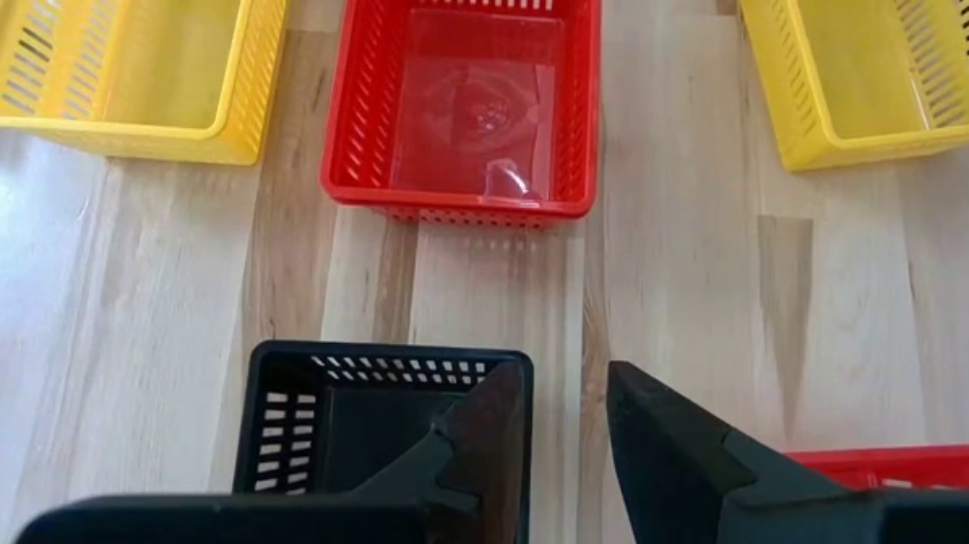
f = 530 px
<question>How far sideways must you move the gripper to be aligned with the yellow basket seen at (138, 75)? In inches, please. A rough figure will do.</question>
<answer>left 9 in</answer>
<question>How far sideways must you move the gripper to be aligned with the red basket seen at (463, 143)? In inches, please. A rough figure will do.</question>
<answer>left 2 in</answer>
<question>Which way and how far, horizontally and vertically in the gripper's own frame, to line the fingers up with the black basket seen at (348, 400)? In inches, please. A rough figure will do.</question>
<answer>left 4 in and down 3 in</answer>
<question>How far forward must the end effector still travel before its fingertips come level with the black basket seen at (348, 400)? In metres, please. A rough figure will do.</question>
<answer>around 0.13 m</answer>
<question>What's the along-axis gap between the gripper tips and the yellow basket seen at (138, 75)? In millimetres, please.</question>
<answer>around 221 mm</answer>
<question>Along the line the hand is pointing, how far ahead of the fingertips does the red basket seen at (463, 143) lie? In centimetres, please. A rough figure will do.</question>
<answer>around 21 cm</answer>
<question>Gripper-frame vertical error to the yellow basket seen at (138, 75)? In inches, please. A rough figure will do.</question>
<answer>up 3 in</answer>
